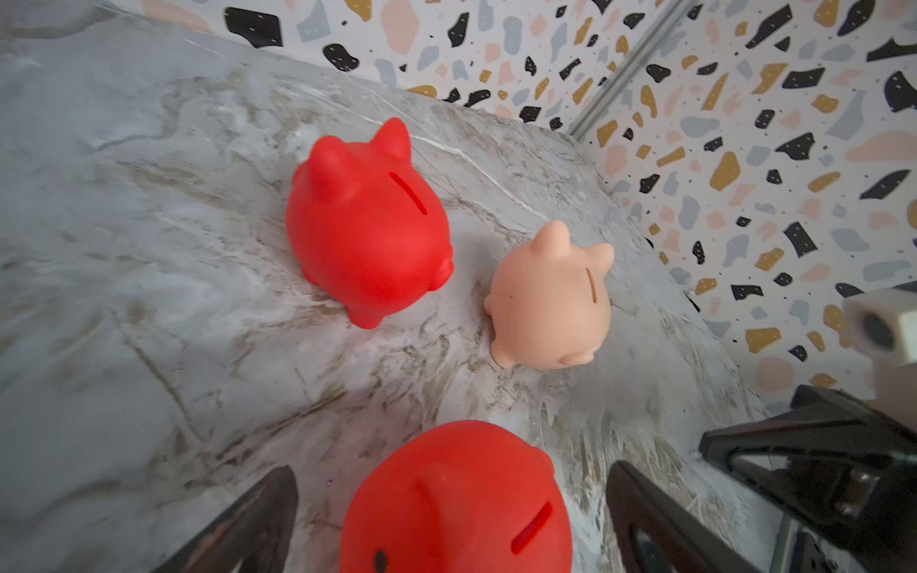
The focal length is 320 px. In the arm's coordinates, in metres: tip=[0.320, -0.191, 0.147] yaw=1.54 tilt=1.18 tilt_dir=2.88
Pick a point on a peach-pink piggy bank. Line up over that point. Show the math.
Peach-pink piggy bank: at (546, 303)
Going straight down, the gripper lands at: (397, 500)
Offset right in the image ≈ 0.113 m
Offset up in the image ≈ 0.133 m
Image right, in the arm's axes = (cos(yaw), sin(yaw)) = (cos(1.54), sin(1.54)) = (0.031, 1.000)
Image up, in the arm's axes = (-sin(yaw), cos(yaw)) = (-1.000, 0.031)
Move = offset right × image right + offset up × image up = 0.113 × (0.031, 1.000) + 0.133 × (-1.000, 0.031) = (-0.129, 0.117) m
Goal = tip + move = (0.320, -0.191) + (-0.129, 0.117) = (0.191, -0.074) m
Length of the move = √((-0.129)² + 0.117²) = 0.174 m
Already lined up (within 0.02 m)? 0.174 ≥ 0.02, so no
